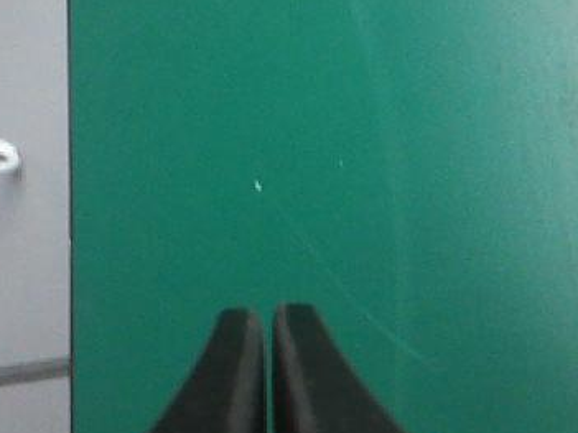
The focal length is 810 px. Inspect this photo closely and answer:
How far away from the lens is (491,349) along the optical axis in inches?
15.14

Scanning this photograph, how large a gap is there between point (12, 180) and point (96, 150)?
106.8 centimetres

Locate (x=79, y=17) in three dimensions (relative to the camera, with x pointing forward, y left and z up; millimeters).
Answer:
(504, 132, 126)

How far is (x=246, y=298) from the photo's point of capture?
0.432 m

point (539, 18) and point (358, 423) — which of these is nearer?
point (358, 423)

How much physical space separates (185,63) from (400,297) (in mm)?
185

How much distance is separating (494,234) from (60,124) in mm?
1192

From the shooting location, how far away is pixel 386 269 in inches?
16.04

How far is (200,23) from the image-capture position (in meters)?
0.471

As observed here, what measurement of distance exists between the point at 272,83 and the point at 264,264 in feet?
0.329

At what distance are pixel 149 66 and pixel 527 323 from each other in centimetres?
25.5

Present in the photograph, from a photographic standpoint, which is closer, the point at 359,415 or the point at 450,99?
the point at 359,415

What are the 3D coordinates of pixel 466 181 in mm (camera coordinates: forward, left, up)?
(399, -86, 17)

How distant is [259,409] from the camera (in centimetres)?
9.9

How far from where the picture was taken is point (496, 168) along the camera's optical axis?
396mm

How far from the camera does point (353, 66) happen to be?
1.412 feet

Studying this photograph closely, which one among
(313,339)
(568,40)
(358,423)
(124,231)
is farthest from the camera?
(124,231)

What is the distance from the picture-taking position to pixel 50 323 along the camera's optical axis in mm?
1397

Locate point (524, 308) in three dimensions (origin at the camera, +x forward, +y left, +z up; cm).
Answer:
(38.2, -10.7, -4.2)

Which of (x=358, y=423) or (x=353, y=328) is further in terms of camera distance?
(x=353, y=328)

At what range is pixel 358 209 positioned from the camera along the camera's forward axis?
417 millimetres

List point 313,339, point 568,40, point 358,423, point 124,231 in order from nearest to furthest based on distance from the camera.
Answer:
point 358,423
point 313,339
point 568,40
point 124,231

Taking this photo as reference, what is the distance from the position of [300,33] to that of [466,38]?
91 millimetres
